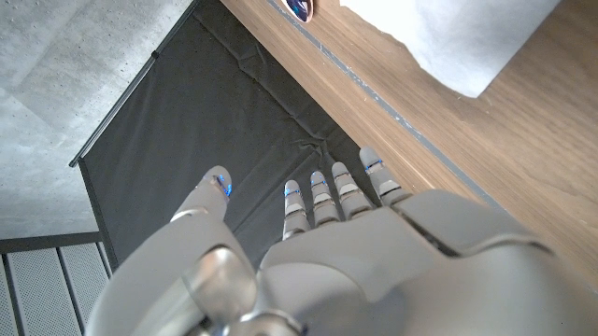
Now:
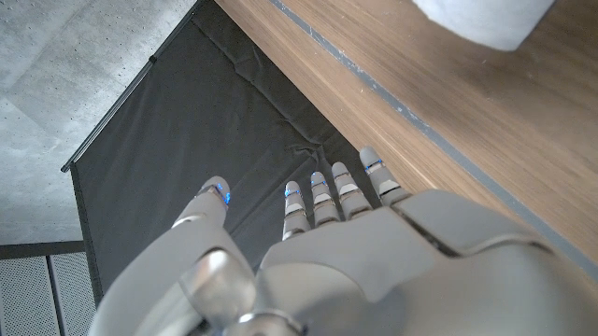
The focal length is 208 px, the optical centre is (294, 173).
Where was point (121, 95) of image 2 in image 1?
[125, 91]
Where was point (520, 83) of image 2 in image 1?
[482, 115]
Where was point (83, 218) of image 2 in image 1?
[96, 211]
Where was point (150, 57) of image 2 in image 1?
[153, 52]
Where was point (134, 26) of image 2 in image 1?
[135, 21]
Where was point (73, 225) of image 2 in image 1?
[80, 218]
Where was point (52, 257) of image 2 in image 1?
[62, 248]
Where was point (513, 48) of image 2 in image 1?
[475, 96]
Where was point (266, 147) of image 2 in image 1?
[273, 143]
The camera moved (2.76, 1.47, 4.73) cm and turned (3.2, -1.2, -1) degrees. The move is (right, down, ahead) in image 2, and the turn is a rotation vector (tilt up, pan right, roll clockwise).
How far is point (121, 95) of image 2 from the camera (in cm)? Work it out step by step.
Match in image 1: (125, 91)
Lens distortion: small, but non-square pixels can throw off triangulation
Depth ~ 88.6 cm
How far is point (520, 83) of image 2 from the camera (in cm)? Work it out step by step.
Match in image 1: (482, 115)
Lens distortion: small, but non-square pixels can throw off triangulation
Depth ~ 11.1 cm
